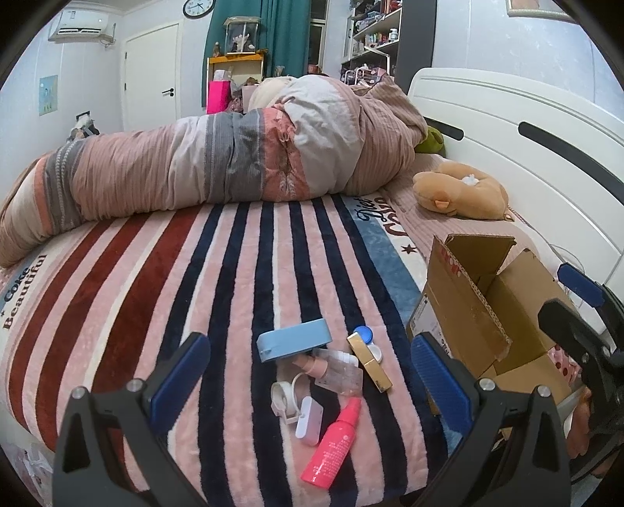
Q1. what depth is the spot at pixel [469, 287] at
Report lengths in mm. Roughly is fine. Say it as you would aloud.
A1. One hundred eighty-one millimetres

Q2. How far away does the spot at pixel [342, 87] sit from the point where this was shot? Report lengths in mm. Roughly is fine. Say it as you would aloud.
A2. Five hundred millimetres

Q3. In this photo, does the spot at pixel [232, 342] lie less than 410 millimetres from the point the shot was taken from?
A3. Yes

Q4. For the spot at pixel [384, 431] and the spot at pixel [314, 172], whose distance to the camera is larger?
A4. The spot at pixel [314, 172]

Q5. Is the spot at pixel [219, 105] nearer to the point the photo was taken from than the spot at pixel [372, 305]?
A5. No

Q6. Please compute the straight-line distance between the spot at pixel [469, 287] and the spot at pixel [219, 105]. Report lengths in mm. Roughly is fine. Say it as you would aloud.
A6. Two thousand six hundred eighty-seven millimetres

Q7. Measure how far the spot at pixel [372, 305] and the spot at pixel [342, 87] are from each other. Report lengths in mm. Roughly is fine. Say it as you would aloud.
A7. Five hundred forty-eight millimetres

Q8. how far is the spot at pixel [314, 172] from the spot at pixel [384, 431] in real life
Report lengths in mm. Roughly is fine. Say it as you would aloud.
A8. Five hundred sixty-eight millimetres

